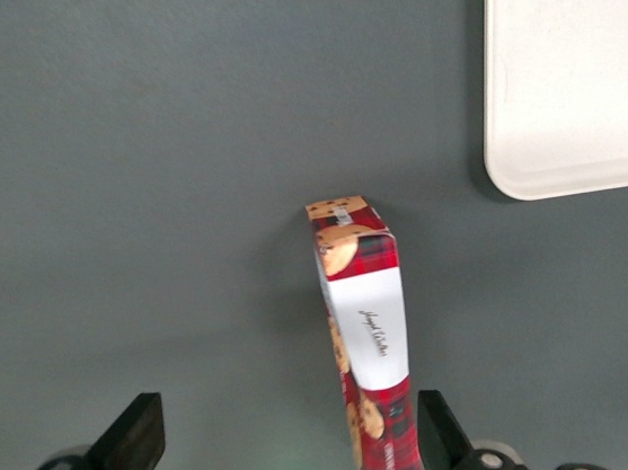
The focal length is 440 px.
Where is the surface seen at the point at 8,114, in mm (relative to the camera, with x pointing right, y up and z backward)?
(-185, 73, -268)

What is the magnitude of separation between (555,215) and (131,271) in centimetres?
31.0

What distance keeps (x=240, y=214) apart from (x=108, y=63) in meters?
0.120

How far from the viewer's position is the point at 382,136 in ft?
0.951

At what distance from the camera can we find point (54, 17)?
252mm

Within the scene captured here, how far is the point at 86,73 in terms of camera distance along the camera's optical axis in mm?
263

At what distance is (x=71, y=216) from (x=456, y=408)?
34.4cm

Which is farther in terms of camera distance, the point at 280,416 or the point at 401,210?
the point at 280,416

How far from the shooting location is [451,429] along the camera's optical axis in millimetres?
116

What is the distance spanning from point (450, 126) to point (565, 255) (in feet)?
0.464

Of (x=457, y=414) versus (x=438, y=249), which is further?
(x=457, y=414)

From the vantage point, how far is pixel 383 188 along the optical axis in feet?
0.994

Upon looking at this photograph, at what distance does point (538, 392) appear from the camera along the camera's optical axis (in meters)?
0.380

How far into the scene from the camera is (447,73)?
27.8 cm

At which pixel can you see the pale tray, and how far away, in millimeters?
[582, 77], 285 millimeters

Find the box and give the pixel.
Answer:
(368,325)

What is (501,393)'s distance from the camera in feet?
1.239

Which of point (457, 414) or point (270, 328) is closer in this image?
point (270, 328)

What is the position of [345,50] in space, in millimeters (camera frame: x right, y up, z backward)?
(19, 112, -270)
